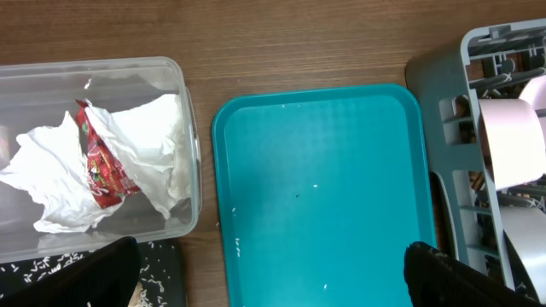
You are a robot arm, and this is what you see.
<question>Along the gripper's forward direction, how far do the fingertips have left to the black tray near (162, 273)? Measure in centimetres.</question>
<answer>roughly 18.6cm</answer>
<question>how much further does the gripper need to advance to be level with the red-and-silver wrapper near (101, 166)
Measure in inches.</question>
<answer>roughly 8.5in</answer>
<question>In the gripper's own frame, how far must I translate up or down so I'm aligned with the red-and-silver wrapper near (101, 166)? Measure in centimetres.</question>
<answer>8.5cm down</answer>
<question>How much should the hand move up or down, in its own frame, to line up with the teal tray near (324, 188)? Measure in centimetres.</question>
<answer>14.7cm down</answer>
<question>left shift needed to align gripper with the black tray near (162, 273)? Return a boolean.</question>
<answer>true</answer>
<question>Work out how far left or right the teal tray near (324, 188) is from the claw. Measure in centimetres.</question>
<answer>7.3cm to the right</answer>
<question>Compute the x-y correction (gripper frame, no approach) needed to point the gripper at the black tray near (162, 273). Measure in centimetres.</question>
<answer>14.7cm to the left, 22.9cm down</answer>
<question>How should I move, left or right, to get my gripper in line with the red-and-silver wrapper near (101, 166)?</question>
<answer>left</answer>
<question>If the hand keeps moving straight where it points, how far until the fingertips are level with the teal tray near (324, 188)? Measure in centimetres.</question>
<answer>roughly 26.6cm</answer>
